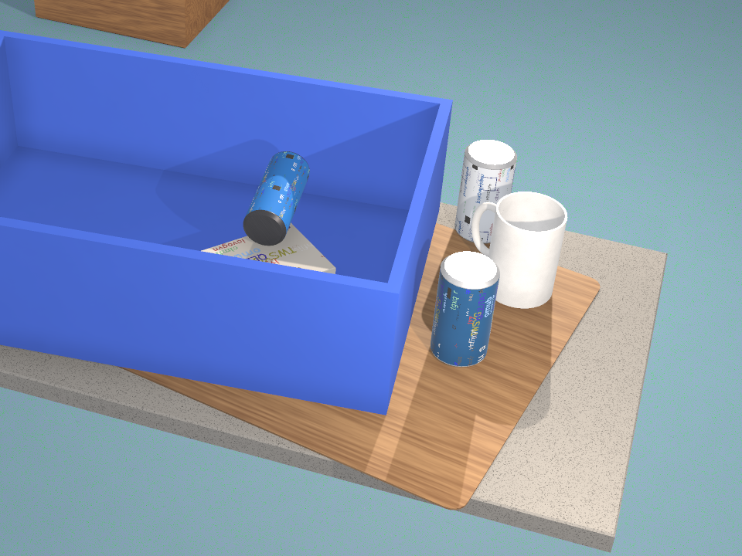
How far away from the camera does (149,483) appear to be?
2.090 meters

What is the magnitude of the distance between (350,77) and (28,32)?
2.843 feet

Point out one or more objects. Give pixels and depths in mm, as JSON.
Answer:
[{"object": "can", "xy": [464, 308], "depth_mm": 1364}]

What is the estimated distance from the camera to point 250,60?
3.259 meters

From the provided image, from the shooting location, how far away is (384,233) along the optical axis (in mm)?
1611

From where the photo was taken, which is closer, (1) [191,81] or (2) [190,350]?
(2) [190,350]

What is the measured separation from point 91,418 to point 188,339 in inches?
36.52

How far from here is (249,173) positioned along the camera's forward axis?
1.669 meters

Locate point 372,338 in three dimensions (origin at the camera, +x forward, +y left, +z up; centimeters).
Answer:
(129.0, -0.2, -6.3)

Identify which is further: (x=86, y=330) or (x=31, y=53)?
(x=31, y=53)

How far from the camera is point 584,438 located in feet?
4.426

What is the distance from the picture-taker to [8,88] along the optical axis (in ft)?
5.423

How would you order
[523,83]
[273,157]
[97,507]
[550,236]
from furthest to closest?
1. [523,83]
2. [97,507]
3. [273,157]
4. [550,236]

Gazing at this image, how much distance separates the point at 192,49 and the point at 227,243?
1.898 m

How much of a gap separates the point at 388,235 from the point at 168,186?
30.6 centimetres

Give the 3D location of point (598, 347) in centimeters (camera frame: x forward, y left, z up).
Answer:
(146.9, -26.8, -8.2)

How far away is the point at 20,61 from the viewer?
64.16 inches

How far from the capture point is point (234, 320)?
1.311 m
